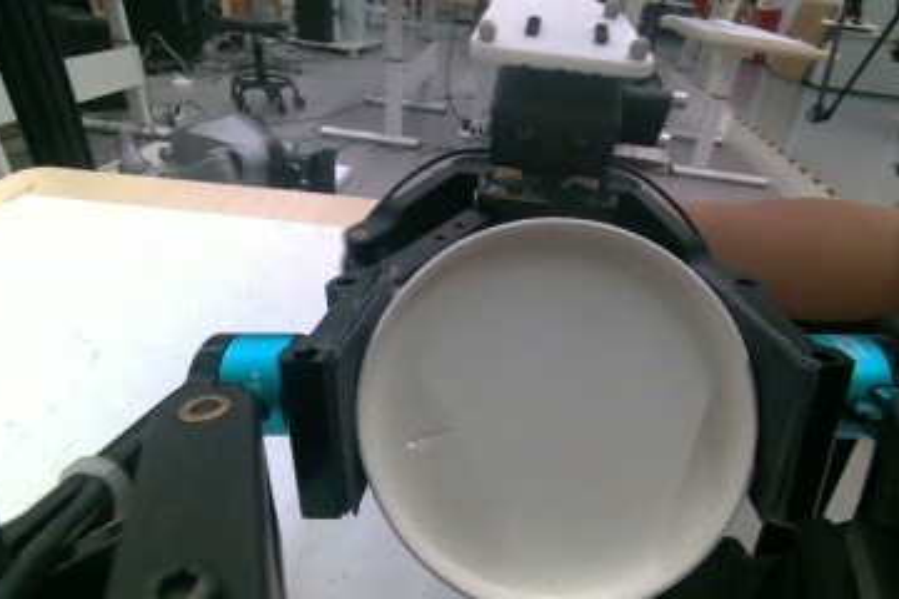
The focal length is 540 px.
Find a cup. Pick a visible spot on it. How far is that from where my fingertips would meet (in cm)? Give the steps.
Where the fingertips would meet: pixel (538, 334), depth ≈ 11.4 cm
Cup: pixel (555, 413), depth ≈ 8.4 cm
Ahead = object depth − fingertip depth = 8.4 − 11.4 = -3.0 cm
Right of the fingertips ≈ 0.0 cm
Down from the fingertips ≈ 1.0 cm
Total distance = √(ahead² + right² + down²) = √((-3.0)² + 0.0² + 1.0²) = 3.2 cm
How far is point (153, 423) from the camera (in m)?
0.065
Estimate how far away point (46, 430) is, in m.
0.284
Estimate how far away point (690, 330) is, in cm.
8.5
